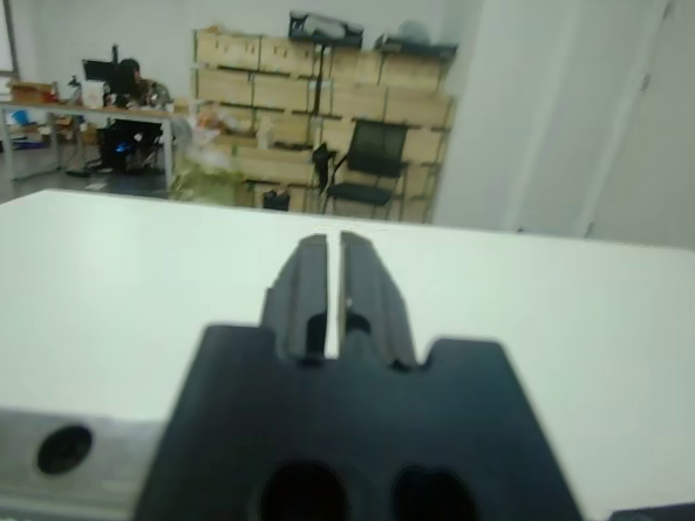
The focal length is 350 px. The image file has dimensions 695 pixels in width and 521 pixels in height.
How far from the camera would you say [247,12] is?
278.5 centimetres

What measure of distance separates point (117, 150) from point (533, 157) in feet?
11.39

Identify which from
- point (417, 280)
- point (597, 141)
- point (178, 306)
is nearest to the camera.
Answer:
point (178, 306)

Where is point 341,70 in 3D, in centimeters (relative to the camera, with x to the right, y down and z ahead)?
(-4.5, -139.2, 256.9)

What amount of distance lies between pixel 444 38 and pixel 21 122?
3.88 m

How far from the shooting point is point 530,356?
309 millimetres

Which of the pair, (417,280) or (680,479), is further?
(417,280)

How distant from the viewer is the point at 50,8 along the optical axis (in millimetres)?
2890

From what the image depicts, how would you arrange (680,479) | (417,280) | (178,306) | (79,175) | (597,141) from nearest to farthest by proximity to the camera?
(680,479), (178,306), (417,280), (597,141), (79,175)

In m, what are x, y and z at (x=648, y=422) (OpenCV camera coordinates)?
(0.215, 0.116, 0.250)

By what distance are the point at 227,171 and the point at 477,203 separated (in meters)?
1.77

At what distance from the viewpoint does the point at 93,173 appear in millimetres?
3022

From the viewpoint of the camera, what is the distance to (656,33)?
2145 millimetres

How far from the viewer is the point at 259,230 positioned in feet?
1.60

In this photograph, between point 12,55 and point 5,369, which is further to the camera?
point 12,55

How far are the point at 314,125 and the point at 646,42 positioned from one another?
217.6cm

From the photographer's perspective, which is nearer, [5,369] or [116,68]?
[5,369]

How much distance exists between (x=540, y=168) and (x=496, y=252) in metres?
2.35

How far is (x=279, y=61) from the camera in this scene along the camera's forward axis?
2503 mm

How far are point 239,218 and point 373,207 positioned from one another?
2.03 m

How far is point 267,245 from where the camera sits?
0.44m

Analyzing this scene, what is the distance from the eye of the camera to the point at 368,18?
2.79 metres

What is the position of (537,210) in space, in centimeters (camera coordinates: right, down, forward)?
(138.4, -36.7, 261.0)
